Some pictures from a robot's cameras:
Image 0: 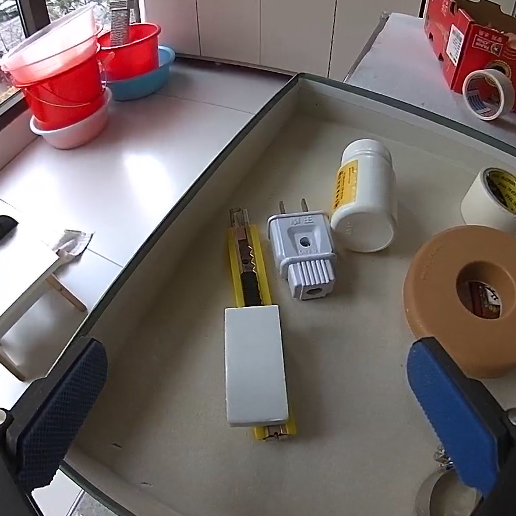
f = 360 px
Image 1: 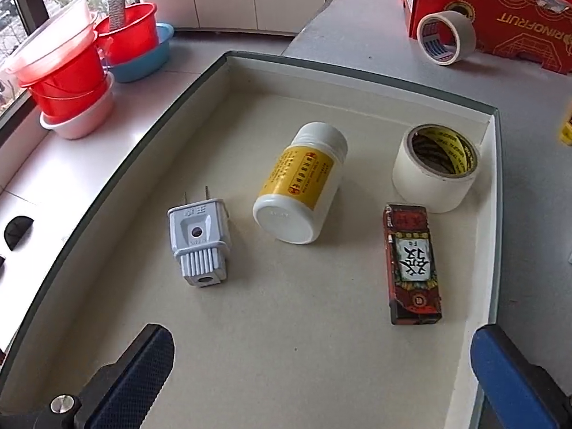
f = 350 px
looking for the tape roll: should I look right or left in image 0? Right
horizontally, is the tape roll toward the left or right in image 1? Right
